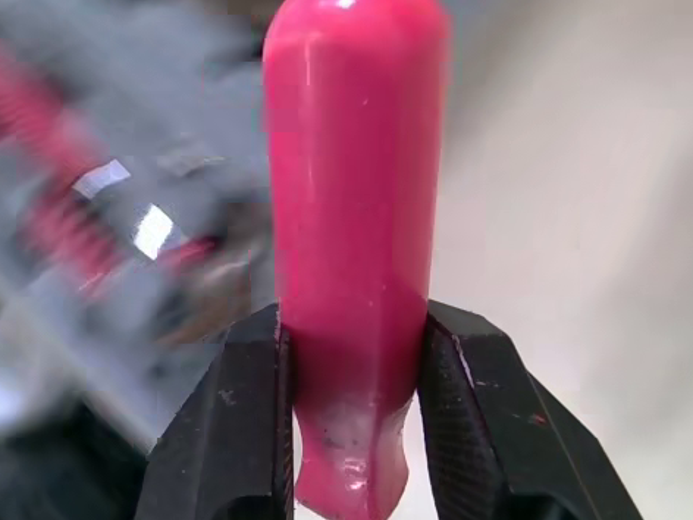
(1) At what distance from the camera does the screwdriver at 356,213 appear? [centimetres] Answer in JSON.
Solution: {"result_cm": 7.3}
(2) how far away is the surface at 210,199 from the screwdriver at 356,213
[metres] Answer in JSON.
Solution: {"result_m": 0.119}
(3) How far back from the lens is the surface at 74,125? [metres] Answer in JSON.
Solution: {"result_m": 0.197}
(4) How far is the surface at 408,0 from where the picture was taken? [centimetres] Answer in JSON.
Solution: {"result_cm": 6.7}
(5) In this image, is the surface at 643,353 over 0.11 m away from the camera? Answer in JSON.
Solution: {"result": true}
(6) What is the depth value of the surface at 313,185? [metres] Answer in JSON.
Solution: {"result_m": 0.072}
